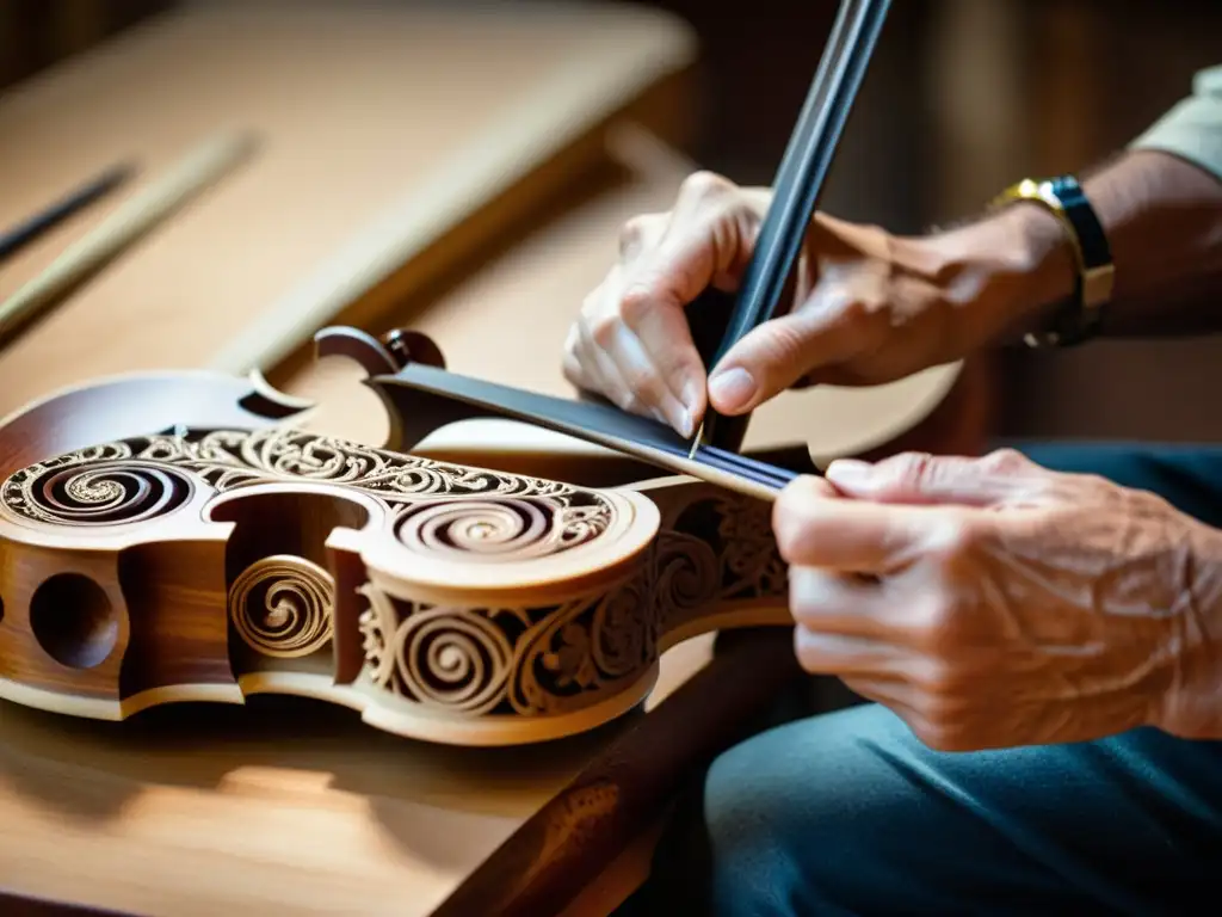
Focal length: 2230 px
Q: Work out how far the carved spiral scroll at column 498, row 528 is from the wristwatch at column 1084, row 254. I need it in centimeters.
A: Around 33.4 centimeters
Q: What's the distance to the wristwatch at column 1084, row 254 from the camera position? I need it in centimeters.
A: Around 88.7 centimeters
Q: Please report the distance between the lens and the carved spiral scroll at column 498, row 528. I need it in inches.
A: Around 26.0 inches
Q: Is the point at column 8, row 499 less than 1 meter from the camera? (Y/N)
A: Y
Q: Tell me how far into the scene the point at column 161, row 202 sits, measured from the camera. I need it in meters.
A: Around 1.059 meters
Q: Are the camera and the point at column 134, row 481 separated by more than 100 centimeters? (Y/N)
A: N
